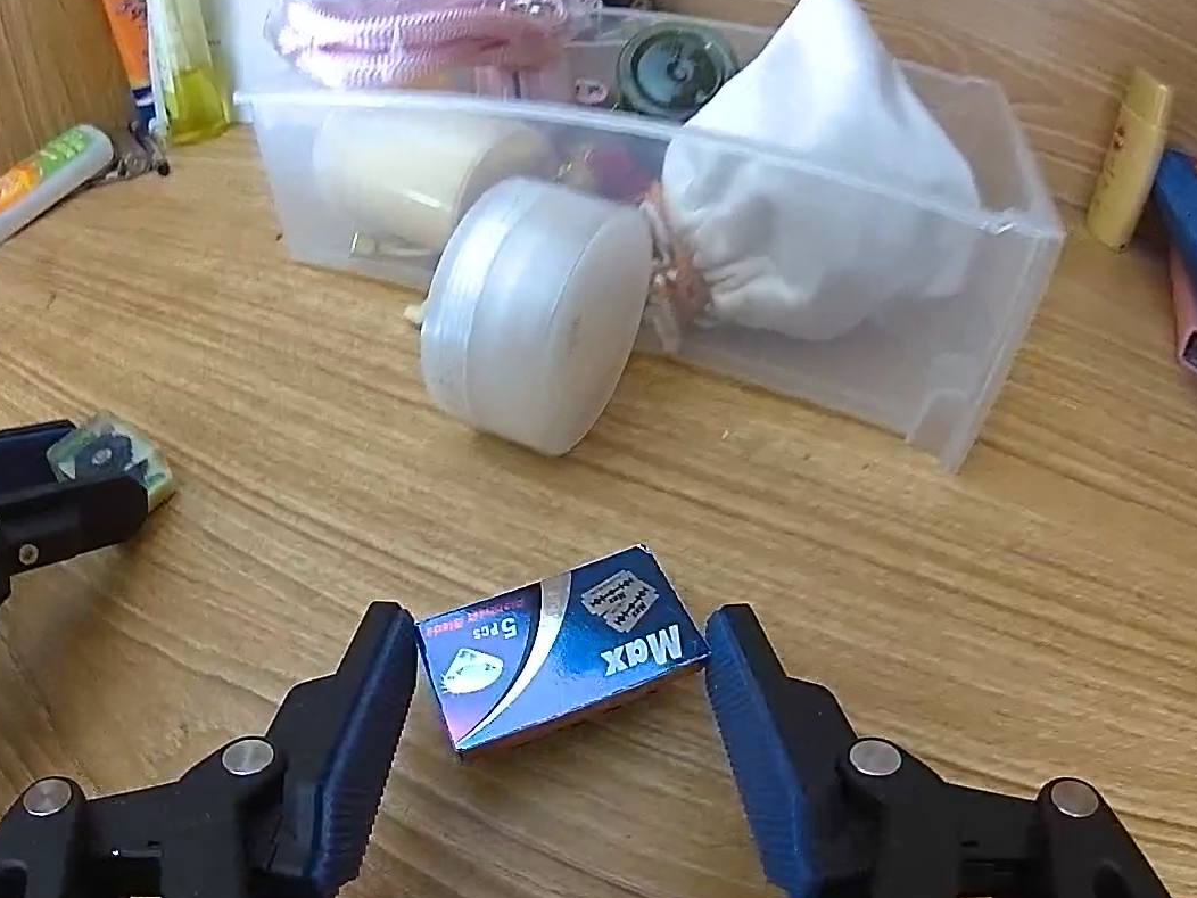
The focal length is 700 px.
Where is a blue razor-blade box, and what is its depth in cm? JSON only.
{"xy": [525, 660], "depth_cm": 11.5}
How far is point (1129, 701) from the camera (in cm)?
11.9
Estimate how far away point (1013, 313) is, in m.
0.137
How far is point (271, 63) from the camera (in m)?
0.360
